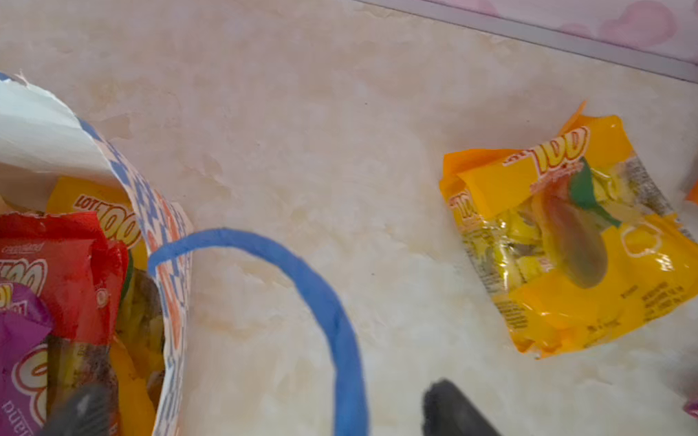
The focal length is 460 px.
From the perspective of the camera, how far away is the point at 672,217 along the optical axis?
0.402 meters

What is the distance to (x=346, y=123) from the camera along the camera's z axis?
0.458 meters

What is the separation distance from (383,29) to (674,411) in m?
0.379

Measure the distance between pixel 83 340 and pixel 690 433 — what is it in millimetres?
423

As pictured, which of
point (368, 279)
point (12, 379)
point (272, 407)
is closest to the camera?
point (12, 379)

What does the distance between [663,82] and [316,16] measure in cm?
33.6

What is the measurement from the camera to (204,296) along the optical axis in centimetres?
40.7

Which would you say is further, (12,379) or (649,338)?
(649,338)

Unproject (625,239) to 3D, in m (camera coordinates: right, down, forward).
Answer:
(0.186, 0.010, 0.369)

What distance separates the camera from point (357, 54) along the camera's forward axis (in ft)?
1.573

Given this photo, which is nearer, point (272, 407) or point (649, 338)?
point (272, 407)

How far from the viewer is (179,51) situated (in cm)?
47.0

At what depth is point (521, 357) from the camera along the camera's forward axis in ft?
1.349

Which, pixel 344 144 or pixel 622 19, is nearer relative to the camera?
pixel 344 144

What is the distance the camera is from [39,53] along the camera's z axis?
1.511ft

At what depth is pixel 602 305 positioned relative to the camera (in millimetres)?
353

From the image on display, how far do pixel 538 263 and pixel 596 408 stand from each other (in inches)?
4.56

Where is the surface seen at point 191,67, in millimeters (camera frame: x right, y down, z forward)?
(-172, -153, 466)

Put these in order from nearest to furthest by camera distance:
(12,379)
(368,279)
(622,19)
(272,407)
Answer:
1. (12,379)
2. (272,407)
3. (368,279)
4. (622,19)

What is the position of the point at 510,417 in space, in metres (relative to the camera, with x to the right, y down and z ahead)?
(0.114, 0.135, 0.400)

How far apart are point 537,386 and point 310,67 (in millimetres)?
325

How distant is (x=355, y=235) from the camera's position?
0.430 meters

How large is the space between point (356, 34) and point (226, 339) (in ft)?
1.035
